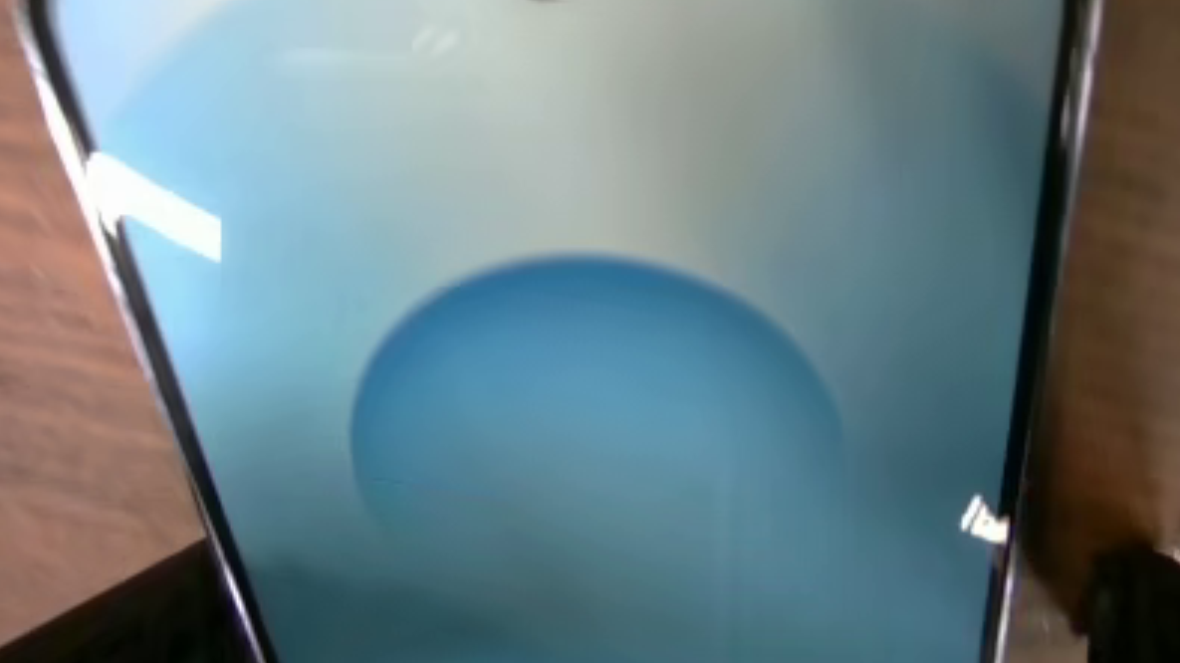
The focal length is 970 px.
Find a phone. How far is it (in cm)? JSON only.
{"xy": [569, 156], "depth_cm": 6.7}
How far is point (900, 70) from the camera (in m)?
0.065
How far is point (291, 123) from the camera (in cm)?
6.7
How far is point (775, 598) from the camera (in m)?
0.085
